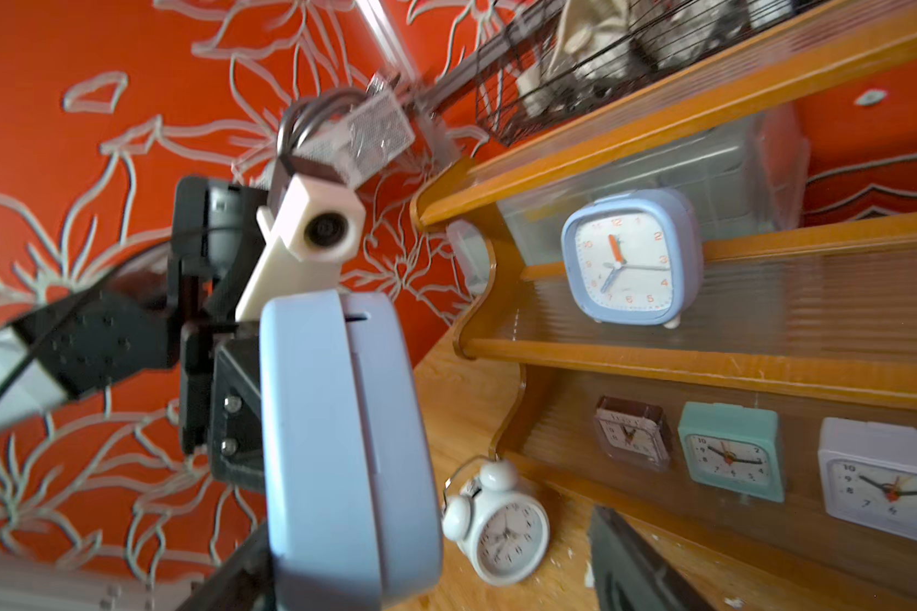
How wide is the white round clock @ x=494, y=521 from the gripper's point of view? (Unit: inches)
3.1 in
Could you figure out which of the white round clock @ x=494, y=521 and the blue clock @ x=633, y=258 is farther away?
the white round clock
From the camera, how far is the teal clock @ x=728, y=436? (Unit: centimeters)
27.5 cm
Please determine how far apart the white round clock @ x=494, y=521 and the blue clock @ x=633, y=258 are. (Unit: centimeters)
24.2 cm
